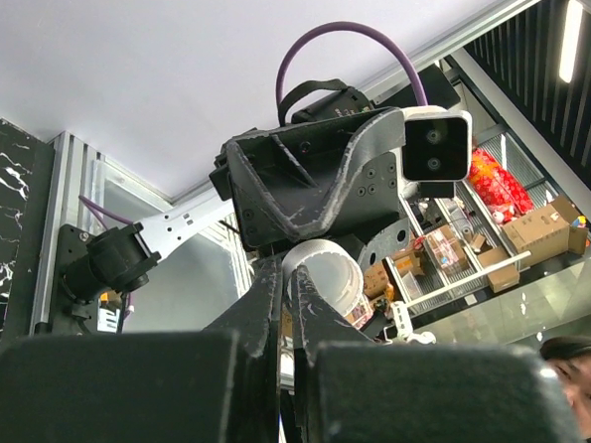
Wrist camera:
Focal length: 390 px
**Estimate the camera's range to the spot at pixel (118,169). A rough figure will do.**
808 millimetres

**Check which of the spot at pixel (150,66) and the spot at pixel (566,191) is farther from the camera.**
the spot at pixel (566,191)

**Find the depth of the spot at pixel (68,67). A rough figure will do.**
626 millimetres

**Which of these two is further from the camera: the spot at pixel (170,34), the spot at pixel (203,115)?**
the spot at pixel (203,115)

**What's the range from the camera to the spot at pixel (107,307)? A rough figure will do.**
620 millimetres

